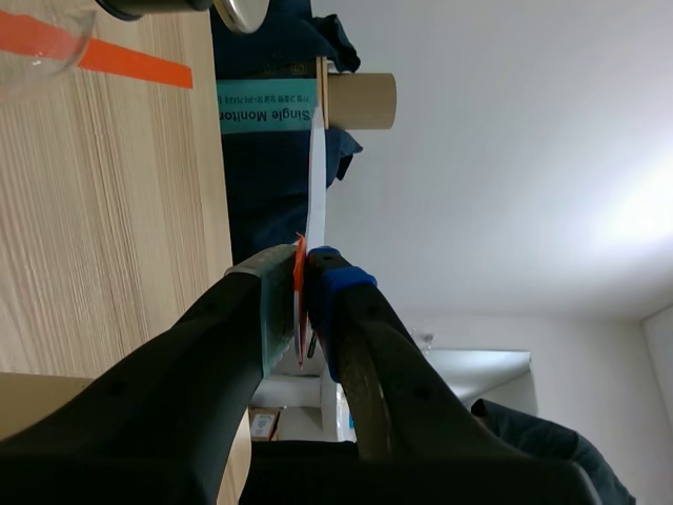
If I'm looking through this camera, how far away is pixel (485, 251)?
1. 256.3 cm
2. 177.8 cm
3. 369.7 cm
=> 2
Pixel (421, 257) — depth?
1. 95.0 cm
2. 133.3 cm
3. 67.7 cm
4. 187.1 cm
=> 4
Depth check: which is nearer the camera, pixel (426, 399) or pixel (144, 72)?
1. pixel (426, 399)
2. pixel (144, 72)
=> 1
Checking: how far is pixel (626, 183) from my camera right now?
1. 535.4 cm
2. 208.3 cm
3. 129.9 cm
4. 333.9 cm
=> 3
